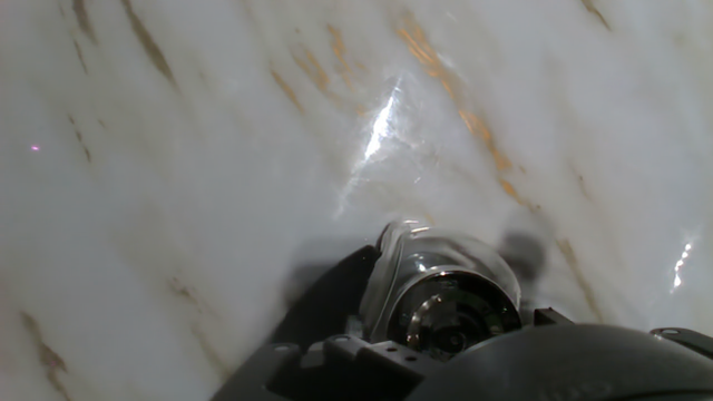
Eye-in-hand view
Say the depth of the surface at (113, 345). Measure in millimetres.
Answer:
277
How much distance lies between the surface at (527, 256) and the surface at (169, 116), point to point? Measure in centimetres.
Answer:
21.2
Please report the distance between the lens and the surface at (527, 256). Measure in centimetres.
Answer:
28.0
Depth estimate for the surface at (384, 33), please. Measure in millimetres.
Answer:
279
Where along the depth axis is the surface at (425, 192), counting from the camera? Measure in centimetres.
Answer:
27.9
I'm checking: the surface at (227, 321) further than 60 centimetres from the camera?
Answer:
No.
